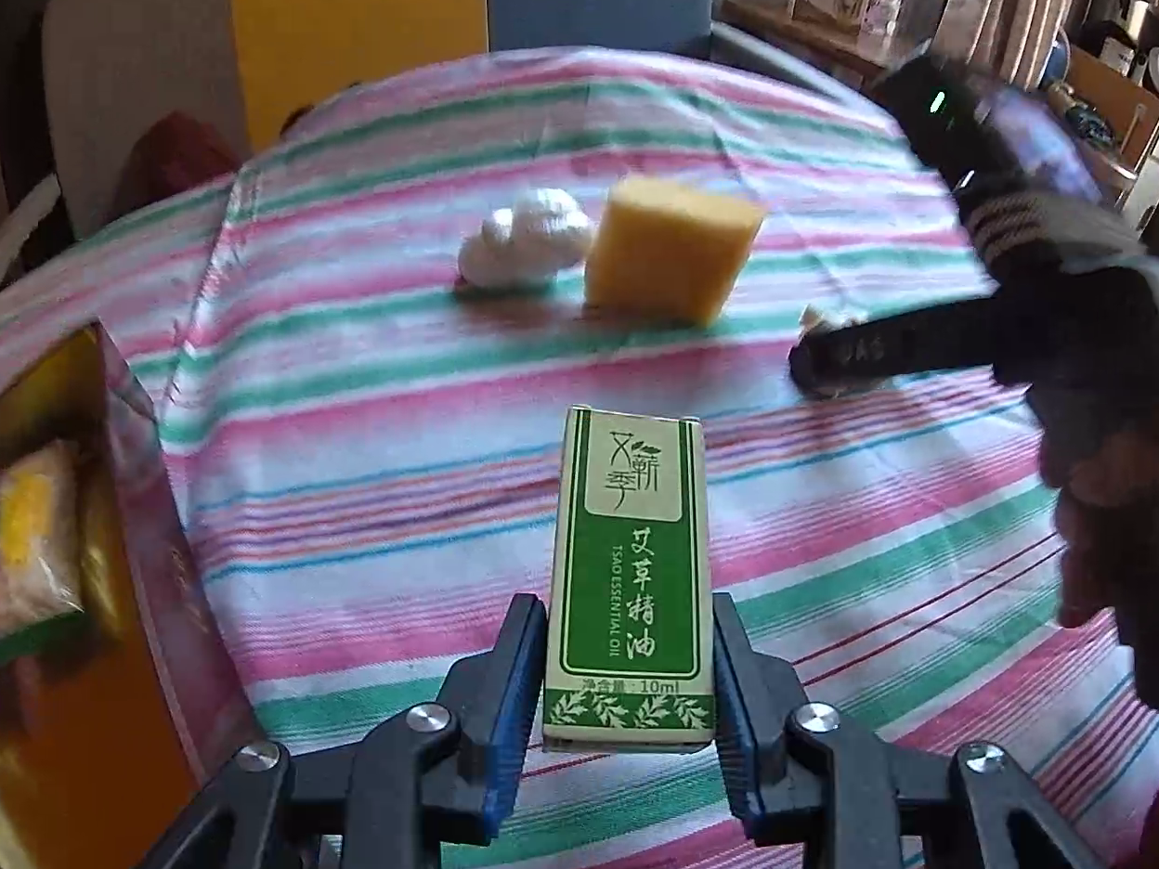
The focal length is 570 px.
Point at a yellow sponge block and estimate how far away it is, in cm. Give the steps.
Position in the image: (670, 247)
Edge pixels: (597, 235), (740, 269)
Span in pixels = sqrt((740 - 597)**2 + (269 - 235)**2) = 147 px
Physical span ~ 6.5 cm
Depth = focal length * physical span / span in pixels = 570 * 6.5 / 147 = 25.2 cm
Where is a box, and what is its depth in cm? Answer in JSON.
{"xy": [630, 679], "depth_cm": 9.5}
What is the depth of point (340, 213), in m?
0.30
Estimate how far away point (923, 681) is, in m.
0.16
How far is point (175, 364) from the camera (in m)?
0.22
